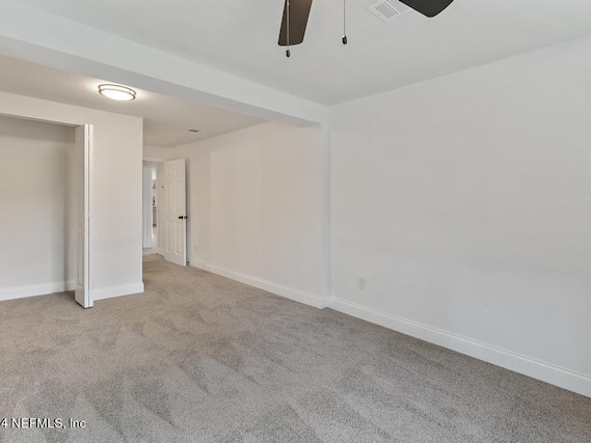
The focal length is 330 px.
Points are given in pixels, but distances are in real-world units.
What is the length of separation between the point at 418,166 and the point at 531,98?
970mm

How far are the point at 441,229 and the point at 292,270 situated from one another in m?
2.00

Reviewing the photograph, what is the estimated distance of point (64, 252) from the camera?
4.56 meters

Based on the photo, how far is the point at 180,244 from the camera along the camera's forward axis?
6.42 meters

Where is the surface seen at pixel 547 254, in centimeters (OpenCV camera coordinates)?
(182, 24, 233)

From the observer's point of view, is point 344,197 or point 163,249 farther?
point 163,249

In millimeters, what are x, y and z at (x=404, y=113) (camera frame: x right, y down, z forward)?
(1048, -1036, 3125)

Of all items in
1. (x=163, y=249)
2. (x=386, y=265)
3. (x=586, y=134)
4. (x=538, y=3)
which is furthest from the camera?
(x=163, y=249)

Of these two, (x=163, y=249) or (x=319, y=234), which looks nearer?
(x=319, y=234)

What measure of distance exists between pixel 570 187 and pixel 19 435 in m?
3.68

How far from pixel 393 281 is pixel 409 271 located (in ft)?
0.73

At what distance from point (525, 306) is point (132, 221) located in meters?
4.46

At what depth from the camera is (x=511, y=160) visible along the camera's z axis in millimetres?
2476

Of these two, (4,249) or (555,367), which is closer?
(555,367)

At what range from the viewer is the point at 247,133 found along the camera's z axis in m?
4.89

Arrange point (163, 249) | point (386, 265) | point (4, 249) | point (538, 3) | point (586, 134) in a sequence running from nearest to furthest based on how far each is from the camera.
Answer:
point (538, 3) < point (586, 134) < point (386, 265) < point (4, 249) < point (163, 249)

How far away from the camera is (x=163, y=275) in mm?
5486

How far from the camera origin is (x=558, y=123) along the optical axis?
2263 millimetres

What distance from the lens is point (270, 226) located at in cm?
456

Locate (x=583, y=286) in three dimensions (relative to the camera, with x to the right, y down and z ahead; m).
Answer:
(1.95, 0.44, 2.19)

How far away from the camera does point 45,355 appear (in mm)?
2661

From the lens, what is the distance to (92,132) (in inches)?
156

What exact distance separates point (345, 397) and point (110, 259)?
11.7ft
